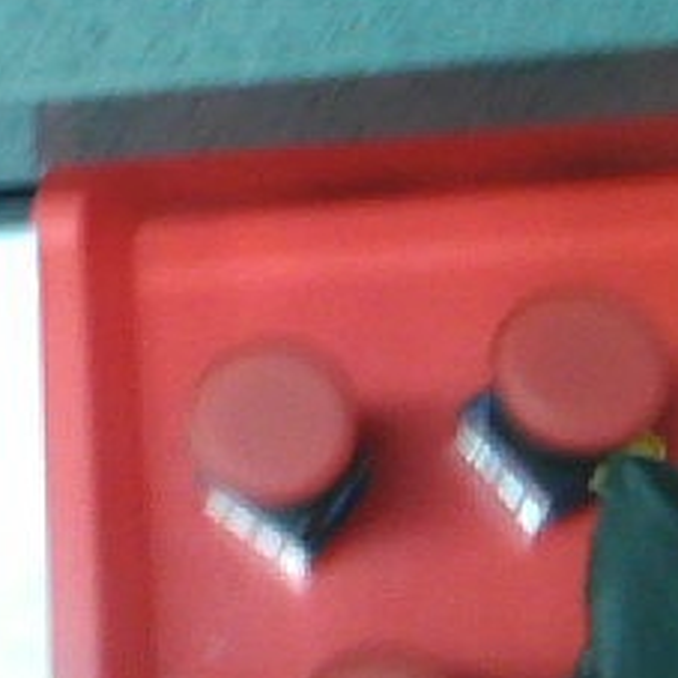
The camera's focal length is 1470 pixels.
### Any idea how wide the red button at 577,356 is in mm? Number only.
36

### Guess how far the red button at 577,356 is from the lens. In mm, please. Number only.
322

